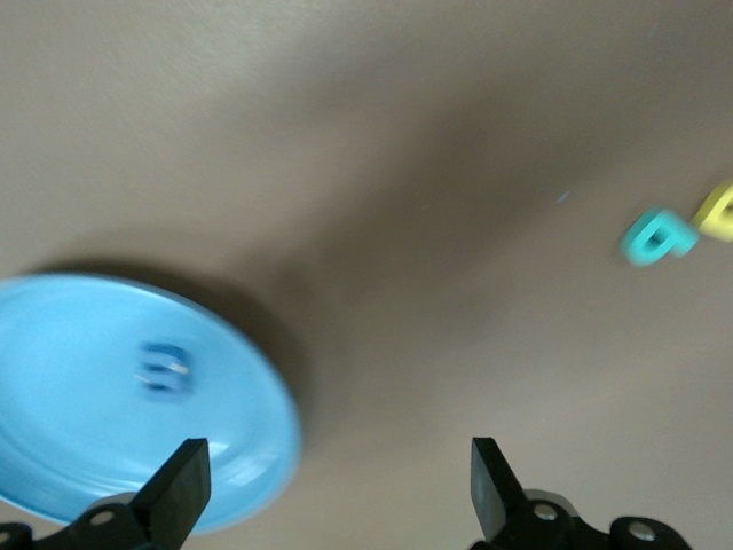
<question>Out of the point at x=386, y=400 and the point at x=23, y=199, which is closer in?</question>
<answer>The point at x=23, y=199, by the look of it.</answer>
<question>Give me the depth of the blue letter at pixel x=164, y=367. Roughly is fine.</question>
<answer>I'd say 245mm.</answer>
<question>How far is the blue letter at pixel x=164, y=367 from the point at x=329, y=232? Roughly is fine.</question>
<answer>My estimate is 121mm.</answer>
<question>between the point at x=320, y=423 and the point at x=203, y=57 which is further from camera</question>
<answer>I'd go with the point at x=320, y=423.</answer>
